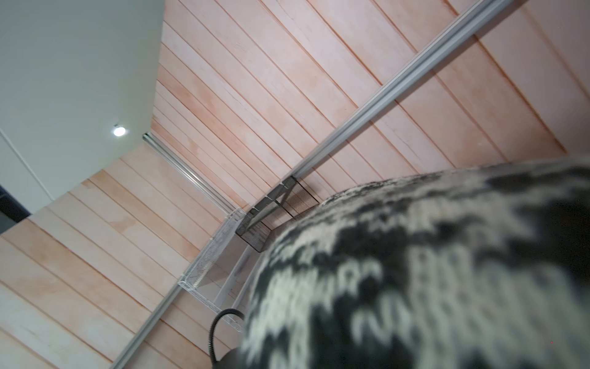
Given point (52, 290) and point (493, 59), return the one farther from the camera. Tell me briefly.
Looks like point (52, 290).
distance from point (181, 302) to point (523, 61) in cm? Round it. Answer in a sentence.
I'd say 105 cm.
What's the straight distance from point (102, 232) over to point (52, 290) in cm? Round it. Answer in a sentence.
My estimate is 19 cm.
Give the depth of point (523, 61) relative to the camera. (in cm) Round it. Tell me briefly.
Roughly 32 cm.
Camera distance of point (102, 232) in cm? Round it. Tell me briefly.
75 cm from the camera.
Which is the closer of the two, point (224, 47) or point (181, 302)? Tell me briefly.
Point (224, 47).
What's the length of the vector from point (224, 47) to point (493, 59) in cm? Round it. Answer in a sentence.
I get 58 cm.
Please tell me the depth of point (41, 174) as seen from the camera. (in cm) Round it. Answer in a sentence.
The depth is 60 cm.
